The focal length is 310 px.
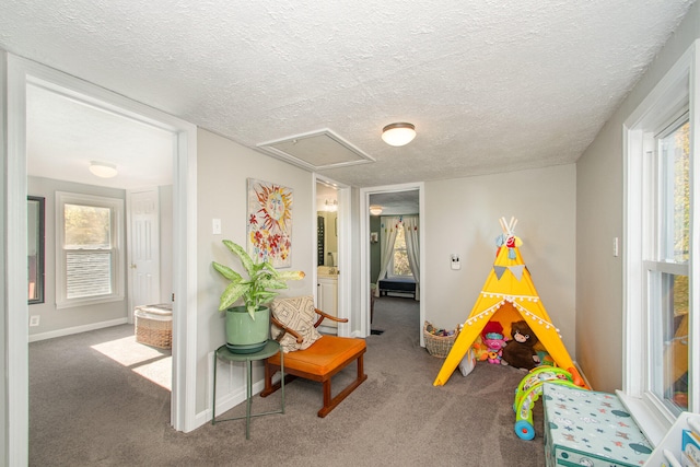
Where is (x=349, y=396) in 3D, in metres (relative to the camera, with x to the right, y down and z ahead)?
(0.00, 1.40, 2.62)

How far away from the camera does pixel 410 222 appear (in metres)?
7.46

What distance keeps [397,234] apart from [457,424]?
559cm

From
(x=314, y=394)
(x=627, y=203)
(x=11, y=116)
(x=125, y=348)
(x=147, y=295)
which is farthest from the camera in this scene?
(x=147, y=295)

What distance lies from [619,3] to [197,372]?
2.97 metres

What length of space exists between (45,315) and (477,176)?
19.7 feet

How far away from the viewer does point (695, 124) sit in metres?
1.05

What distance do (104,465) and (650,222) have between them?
3.39m

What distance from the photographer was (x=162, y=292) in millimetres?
4672

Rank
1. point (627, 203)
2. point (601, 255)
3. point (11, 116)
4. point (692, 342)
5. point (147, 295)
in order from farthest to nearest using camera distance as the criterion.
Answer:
1. point (147, 295)
2. point (601, 255)
3. point (627, 203)
4. point (11, 116)
5. point (692, 342)

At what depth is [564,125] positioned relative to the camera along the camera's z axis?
221 cm

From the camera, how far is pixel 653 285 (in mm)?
1605

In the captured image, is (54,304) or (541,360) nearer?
(541,360)

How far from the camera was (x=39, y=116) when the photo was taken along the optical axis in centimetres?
227

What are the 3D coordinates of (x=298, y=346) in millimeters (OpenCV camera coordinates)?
(-446, 967, 2629)

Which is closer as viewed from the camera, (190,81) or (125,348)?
(190,81)

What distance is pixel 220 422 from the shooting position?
2266 mm

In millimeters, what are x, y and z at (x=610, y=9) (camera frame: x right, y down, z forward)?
(944, -812, 1108)

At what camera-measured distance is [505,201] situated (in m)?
3.58

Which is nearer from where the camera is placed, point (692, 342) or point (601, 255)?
point (692, 342)

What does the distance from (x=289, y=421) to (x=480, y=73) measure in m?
2.56

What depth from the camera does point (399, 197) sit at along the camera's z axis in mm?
5652

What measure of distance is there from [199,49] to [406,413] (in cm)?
266
